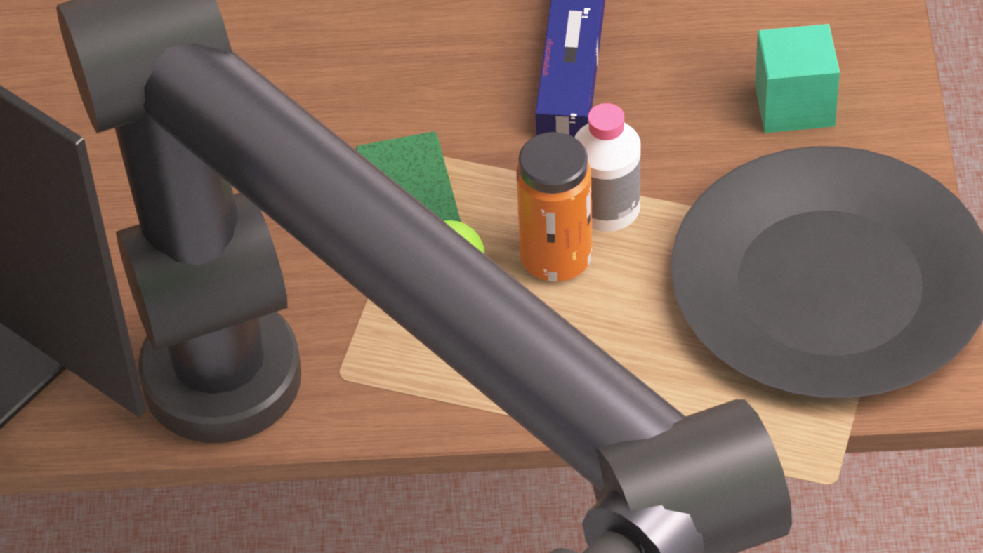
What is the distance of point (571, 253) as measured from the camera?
2450 mm

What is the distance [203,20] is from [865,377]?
2.077ft

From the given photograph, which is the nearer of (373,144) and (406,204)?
(406,204)

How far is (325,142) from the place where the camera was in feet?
6.93

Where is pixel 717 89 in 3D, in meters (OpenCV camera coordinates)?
(0.202, -0.168, 2.610)

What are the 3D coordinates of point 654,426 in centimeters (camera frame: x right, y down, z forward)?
(11.2, 10.3, 200.1)

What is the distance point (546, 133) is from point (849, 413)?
1.112ft

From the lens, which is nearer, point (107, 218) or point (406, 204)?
point (406, 204)

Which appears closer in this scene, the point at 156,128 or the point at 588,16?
the point at 156,128

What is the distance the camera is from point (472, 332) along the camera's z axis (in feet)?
6.70

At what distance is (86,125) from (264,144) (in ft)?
1.78

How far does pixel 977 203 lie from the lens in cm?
358.4

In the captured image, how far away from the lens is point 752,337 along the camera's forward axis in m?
2.43

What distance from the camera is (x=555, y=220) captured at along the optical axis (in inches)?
94.86

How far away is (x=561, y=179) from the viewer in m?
2.38

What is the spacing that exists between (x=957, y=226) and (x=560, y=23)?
407mm

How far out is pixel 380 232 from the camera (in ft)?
6.81
